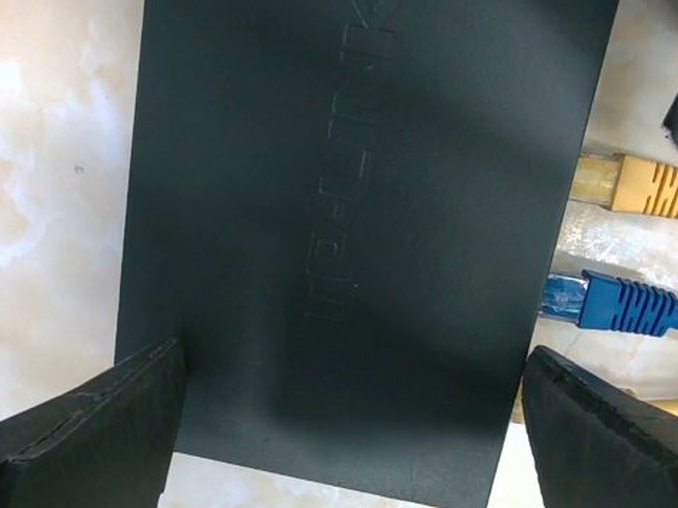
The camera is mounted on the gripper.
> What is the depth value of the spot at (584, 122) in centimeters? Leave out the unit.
13.1
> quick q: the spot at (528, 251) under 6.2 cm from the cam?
No.
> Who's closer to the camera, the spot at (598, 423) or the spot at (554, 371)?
spot at (598, 423)
